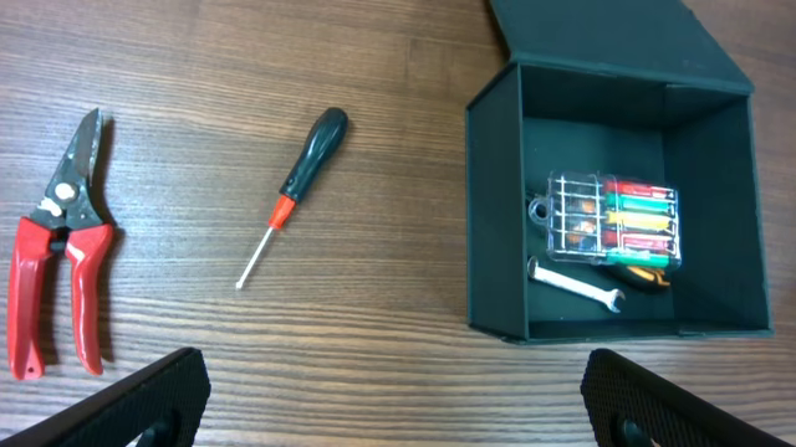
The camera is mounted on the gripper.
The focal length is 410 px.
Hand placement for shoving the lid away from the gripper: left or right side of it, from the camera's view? Left
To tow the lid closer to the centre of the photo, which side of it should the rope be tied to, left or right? Left
